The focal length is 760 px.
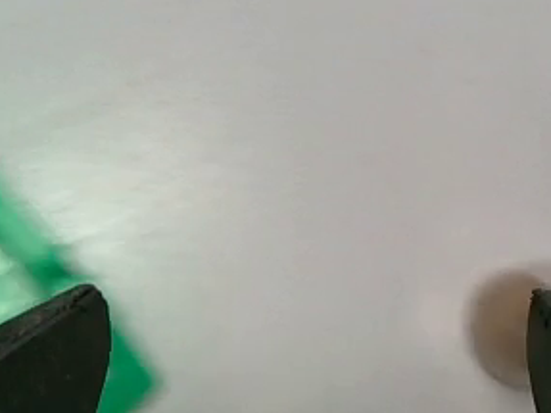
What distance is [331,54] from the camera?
0.40 metres

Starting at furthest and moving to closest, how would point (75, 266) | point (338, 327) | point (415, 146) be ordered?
point (415, 146) > point (338, 327) > point (75, 266)

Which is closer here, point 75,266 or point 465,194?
point 75,266

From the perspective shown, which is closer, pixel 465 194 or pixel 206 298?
pixel 206 298

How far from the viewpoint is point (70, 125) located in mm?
356

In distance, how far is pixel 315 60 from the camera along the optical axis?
393 mm

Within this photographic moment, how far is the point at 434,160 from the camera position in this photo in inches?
15.65

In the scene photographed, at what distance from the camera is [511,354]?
1.187 feet

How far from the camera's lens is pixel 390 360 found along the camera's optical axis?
0.37 meters

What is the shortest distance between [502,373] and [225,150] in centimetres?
17.8

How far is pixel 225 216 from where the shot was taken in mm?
365

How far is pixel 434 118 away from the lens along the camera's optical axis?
403mm

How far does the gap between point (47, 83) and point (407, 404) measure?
0.23 meters

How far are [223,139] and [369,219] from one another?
83 millimetres

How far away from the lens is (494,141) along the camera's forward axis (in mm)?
409

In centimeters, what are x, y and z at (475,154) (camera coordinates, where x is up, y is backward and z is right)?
(2.8, -40.4, 10.9)

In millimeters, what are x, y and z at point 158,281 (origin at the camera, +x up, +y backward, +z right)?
(-34, -351, -53)

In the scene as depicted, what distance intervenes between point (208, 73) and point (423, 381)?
186 millimetres

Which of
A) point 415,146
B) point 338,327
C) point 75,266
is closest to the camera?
point 75,266

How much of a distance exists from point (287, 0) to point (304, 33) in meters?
0.02

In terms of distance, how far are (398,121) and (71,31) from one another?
0.17 m

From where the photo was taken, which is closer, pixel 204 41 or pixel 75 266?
pixel 75 266

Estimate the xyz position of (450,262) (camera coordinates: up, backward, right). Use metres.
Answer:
(-0.029, -0.388, 0.092)
